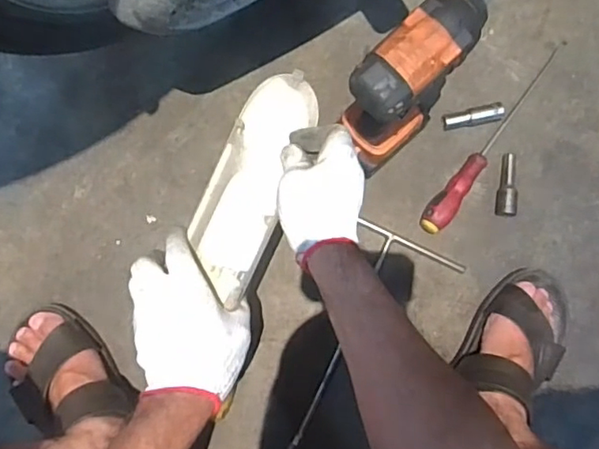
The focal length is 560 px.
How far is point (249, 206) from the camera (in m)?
0.52
